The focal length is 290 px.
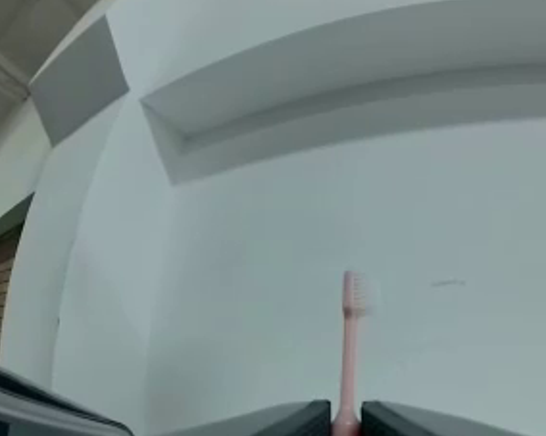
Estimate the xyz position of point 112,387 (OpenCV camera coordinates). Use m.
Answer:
(-0.314, 0.298, 0.469)

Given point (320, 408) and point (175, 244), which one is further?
point (175, 244)

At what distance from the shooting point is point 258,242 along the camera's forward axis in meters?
0.525

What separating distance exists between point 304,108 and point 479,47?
36.7 cm

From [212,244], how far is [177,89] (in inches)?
13.78

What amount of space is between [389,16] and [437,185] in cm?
30.1

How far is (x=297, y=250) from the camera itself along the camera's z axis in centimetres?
48.1

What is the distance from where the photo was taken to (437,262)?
1.198 feet

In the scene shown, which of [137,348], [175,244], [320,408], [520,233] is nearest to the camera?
[320,408]

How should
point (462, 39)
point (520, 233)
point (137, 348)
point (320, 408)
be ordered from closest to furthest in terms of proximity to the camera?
point (320, 408) < point (520, 233) < point (462, 39) < point (137, 348)

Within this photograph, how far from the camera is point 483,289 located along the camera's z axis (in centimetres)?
31.9

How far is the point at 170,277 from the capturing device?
0.601 m

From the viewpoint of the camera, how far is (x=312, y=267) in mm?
456

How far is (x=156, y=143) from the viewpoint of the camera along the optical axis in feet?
2.289

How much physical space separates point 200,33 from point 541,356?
919mm

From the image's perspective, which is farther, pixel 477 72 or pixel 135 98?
pixel 135 98

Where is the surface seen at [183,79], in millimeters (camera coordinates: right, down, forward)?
(-194, -292, 604)

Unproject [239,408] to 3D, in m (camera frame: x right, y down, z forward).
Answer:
(-0.067, 0.307, 0.418)

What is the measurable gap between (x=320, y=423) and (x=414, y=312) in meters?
0.327

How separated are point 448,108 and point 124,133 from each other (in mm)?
651

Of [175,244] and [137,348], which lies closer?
[137,348]

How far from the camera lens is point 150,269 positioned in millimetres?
619

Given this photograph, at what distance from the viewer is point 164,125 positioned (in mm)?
720
